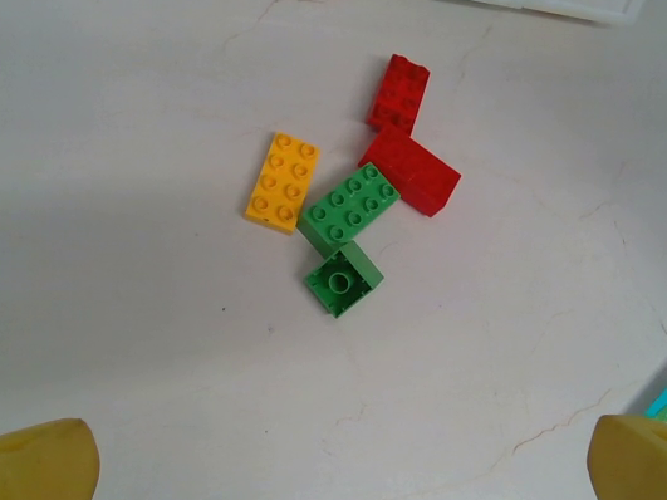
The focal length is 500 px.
[request] checking depth order, the point at 176,393 or the yellow brick at 281,181 nearer the camera?
[reply] point at 176,393
[request] Who is nearer to the camera, the point at 423,367 or the point at 184,392?
[reply] point at 184,392
[request] what depth is the point at 44,231 at
[centimeters] Leave out the unit.
[reply] 27.3
